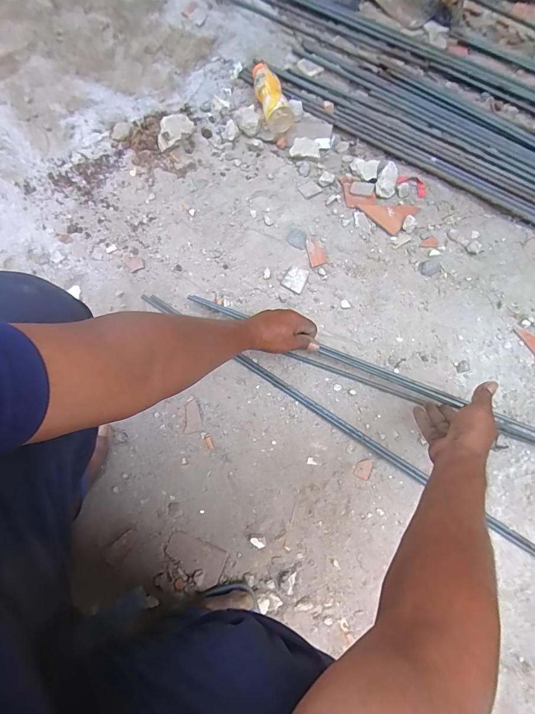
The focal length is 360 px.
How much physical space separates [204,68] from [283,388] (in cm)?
79.9

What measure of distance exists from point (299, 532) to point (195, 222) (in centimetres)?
61.8

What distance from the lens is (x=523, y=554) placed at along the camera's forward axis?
1.883 feet

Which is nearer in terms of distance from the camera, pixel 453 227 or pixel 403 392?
pixel 403 392

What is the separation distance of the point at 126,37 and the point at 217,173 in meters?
0.47

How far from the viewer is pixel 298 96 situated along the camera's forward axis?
2.741ft

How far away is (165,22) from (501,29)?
0.82m

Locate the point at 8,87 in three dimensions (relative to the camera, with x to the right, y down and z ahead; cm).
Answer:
(-58.9, -61.2, 81.4)

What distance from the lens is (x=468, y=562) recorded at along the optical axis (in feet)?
0.96

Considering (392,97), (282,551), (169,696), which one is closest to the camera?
(169,696)

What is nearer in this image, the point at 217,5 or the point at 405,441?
the point at 405,441

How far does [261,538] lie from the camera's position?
1.954 ft

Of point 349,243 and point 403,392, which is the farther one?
point 349,243

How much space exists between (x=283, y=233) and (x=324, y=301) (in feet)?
0.55

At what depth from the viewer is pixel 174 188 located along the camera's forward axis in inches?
29.01

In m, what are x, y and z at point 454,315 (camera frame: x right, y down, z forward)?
(0.370, -0.083, 0.708)

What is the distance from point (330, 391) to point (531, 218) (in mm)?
581

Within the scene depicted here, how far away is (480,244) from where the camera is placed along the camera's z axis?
2.472 ft

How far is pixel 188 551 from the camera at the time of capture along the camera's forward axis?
1.963ft

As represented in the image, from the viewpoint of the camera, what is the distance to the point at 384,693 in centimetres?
19.8

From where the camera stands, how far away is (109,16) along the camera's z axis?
89.0 cm

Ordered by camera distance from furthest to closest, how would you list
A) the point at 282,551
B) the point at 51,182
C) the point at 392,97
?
the point at 392,97 → the point at 51,182 → the point at 282,551

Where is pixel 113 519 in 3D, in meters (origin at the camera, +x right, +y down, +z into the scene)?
(-0.261, 0.276, 0.605)
